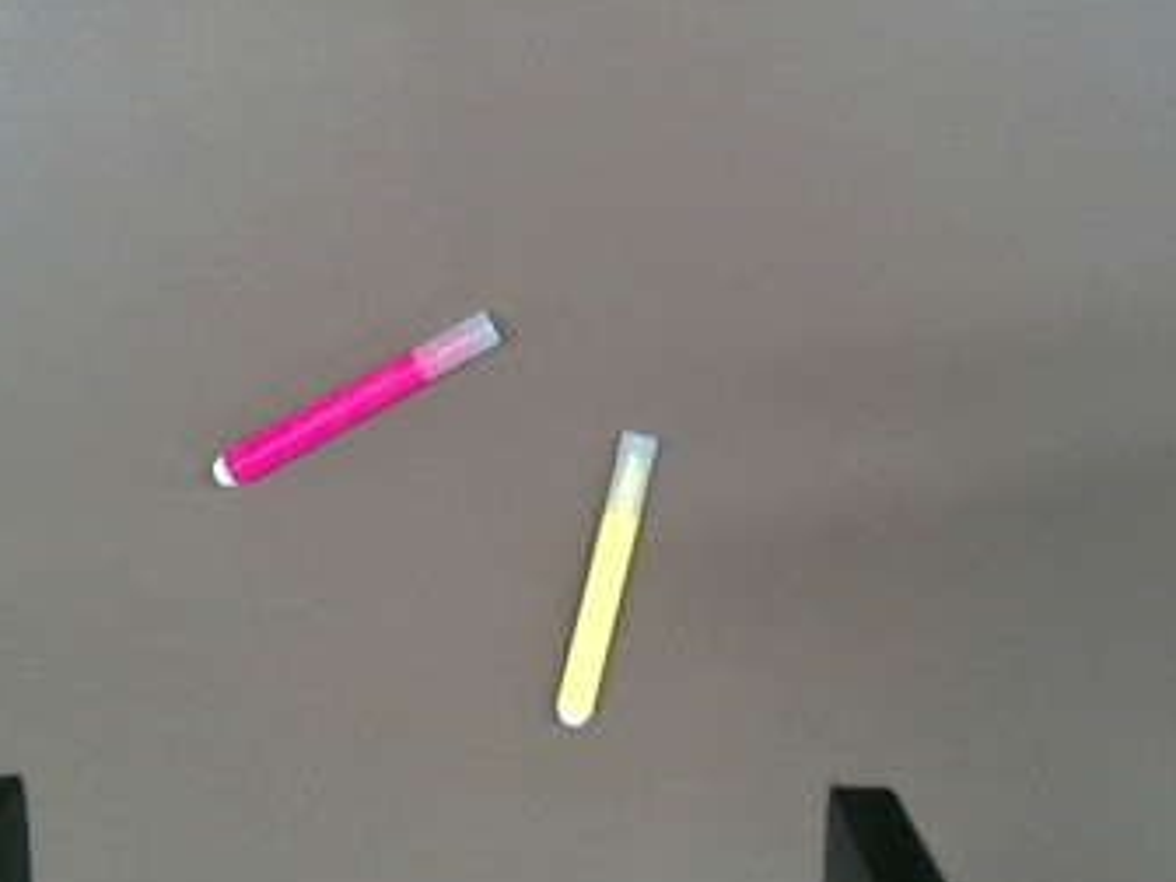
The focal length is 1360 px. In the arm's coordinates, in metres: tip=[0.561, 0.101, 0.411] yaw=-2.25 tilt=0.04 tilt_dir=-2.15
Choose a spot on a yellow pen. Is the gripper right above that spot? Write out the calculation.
Yellow pen: pixel (635, 460)
Spot straight below the gripper: (451, 356)
Error right in the image ≈ 0.078 m
Error up in the image ≈ -0.046 m
Image right, in the arm's axes = (cos(yaw), sin(yaw)) = (cos(-2.25), sin(-2.25)) = (-0.628, -0.778)
Image up, in the arm's axes = (-sin(yaw), cos(yaw)) = (0.778, -0.628)
Move = error right × image right + error up × image up = 0.078 × (-0.628, -0.778) + (-0.046) × (0.778, -0.628) = (-0.085, -0.032) m
Target = tip + move = (0.561, 0.101) + (-0.085, -0.032) = (0.476, 0.069) m
Distance to move = √((-0.085)² + (-0.032)²) = 0.091 m
Lined up (within 0.02 m)? 0.091 ≥ 0.02, so no
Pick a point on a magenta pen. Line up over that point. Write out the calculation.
Magenta pen: pixel (470, 337)
Spot straight below the gripper: (451, 356)
Error right in the image ≈ 0.008 m
Error up in the image ≈ 0.008 m
Image right, in the arm's axes = (cos(yaw), sin(yaw)) = (cos(-2.25), sin(-2.25)) = (-0.628, -0.778)
Image up, in the arm's axes = (-sin(yaw), cos(yaw)) = (0.778, -0.628)
Move = error right × image right + error up × image up = 0.008 × (-0.628, -0.778) + 0.008 × (0.778, -0.628) = (0.001, -0.011) m
Target = tip + move = (0.561, 0.101) + (0.001, -0.011) = (0.562, 0.090) m
Distance to move = √(0.001² + (-0.011)²) = 0.011 m
Already lined up (within 0.02 m)? 0.011 < 0.02, so yes
